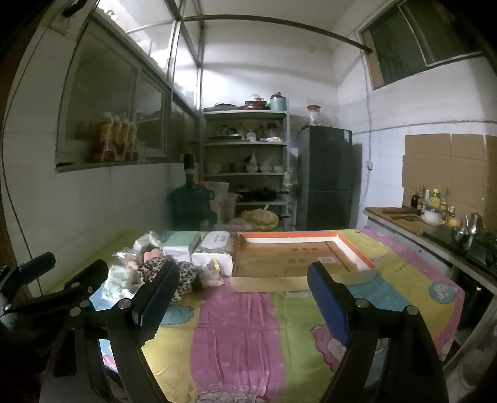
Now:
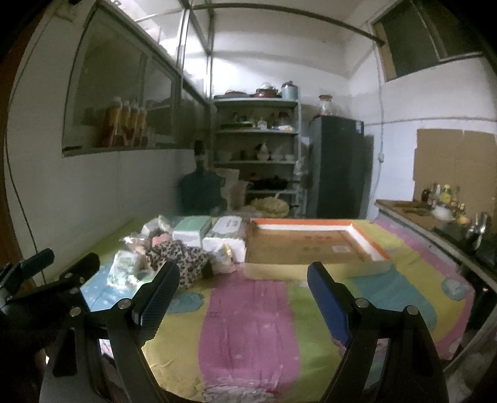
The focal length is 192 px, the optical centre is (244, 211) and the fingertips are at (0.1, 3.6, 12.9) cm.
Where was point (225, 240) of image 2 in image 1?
[212, 255]
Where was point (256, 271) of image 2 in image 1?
[243, 284]
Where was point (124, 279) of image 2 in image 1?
[118, 293]
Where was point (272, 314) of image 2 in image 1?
[258, 324]
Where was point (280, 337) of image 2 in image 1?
[266, 345]
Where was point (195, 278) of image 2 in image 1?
[185, 291]
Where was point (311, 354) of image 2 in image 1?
[296, 361]
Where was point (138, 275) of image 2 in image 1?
[131, 289]
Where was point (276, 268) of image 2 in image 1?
[263, 281]
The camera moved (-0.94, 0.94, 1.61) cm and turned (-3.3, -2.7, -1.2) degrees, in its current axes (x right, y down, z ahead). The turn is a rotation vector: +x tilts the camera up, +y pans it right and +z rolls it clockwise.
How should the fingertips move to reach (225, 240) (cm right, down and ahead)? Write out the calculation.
Same point in image 1: (212, 255)
Lens distortion: small
Corrected for the turn = (212, 255) rotated by (3.3, 2.7, 1.2) degrees = (221, 243)
Parallax in x = 221 - 225 = -4 px, too small to triangulate
Depth ≈ 36.1 cm
Right of the camera = (x - centre x) · depth / focal length = (225 - 244) · 36.1 / 192 = -3.6 cm
Down from the camera = (y - centre y) · depth / focal length = (240 - 211) · 36.1 / 192 = 5.5 cm
Offset = (right, down, depth) - fingertips = (-3.6, 5.5, 36.1) - (0.1, 3.6, 12.9) = (-3.7, 1.9, 23.2) cm
Between the fingers? no
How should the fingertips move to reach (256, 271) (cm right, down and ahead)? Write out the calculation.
Same point in image 1: (243, 284)
Lens distortion: small
Corrected for the turn = (243, 284) rotated by (3.3, 2.7, 1.2) degrees = (251, 272)
Parallax in x = 251 - 256 = -5 px, too small to triangulate
Depth ≈ 31.2 cm
Right of the camera ≈ 1.9 cm
Down from the camera ≈ 10.2 cm
Offset = (right, down, depth) - fingertips = (1.9, 10.2, 31.2) - (0.1, 3.6, 12.9) = (1.8, 6.6, 18.3) cm
Between the fingers? no
